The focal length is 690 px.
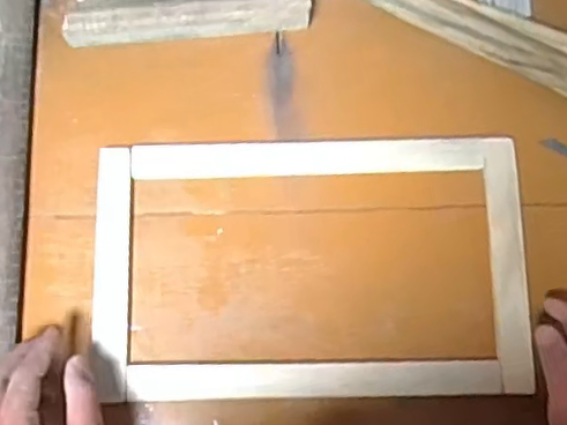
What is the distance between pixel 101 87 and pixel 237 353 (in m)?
0.256

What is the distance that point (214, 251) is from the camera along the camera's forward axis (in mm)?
577

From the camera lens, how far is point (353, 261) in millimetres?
579

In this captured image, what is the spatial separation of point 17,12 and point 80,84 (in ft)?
0.270

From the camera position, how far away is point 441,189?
0.586m

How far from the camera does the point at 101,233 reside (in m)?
0.570

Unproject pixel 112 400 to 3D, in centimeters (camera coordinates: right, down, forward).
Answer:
(-13.5, 14.9, 54.7)

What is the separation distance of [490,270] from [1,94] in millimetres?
432

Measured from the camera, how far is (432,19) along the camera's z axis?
595 mm

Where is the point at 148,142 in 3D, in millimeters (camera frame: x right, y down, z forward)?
(-116, -60, 589)

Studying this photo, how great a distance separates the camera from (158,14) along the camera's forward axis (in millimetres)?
575

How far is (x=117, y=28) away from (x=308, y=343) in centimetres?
30.8

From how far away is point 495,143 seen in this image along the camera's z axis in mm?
589

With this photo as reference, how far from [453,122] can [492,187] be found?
65 mm

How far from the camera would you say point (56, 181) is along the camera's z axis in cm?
57.9

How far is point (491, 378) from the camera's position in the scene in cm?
55.9

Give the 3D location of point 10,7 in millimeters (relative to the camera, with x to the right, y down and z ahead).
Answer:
(-235, -177, 584)

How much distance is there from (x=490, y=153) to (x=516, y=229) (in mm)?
67
